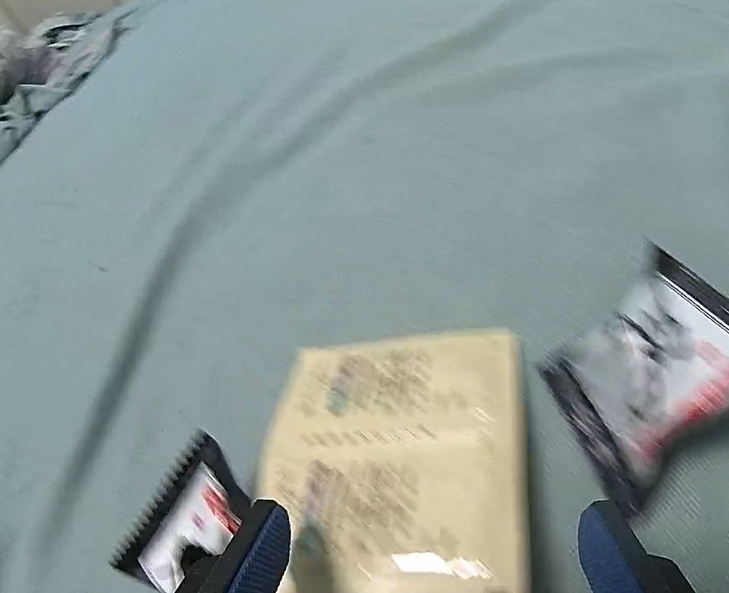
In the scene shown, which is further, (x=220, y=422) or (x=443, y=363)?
(x=220, y=422)

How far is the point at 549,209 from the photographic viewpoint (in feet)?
0.55

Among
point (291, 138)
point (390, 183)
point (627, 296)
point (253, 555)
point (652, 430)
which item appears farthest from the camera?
point (291, 138)

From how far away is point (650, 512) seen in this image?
10.6cm

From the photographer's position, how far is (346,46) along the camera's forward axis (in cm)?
28.3

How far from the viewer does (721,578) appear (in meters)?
0.09

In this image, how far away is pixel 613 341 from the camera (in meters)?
0.13

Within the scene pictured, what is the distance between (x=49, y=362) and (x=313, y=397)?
16.8 centimetres

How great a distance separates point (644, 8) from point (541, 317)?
0.22m

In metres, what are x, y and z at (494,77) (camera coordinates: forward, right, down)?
(0.220, 0.057, -0.106)

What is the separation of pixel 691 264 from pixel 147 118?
35.3 cm

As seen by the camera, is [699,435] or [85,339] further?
[85,339]

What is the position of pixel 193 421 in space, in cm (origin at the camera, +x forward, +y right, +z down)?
(17.1, -6.2, 4.3)

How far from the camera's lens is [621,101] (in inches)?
7.34

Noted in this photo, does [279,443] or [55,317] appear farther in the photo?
[55,317]

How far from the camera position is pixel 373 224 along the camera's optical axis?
19.1cm

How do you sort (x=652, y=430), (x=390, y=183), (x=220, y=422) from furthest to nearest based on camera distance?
(x=390, y=183)
(x=220, y=422)
(x=652, y=430)

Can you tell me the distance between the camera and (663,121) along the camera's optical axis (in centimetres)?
17.3

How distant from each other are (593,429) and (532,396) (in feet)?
0.07

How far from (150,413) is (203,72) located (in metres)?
0.27

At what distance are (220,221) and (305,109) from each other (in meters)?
0.08

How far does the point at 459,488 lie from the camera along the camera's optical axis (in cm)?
11.3

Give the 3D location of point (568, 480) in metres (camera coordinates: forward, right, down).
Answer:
(0.118, 0.053, 0.047)
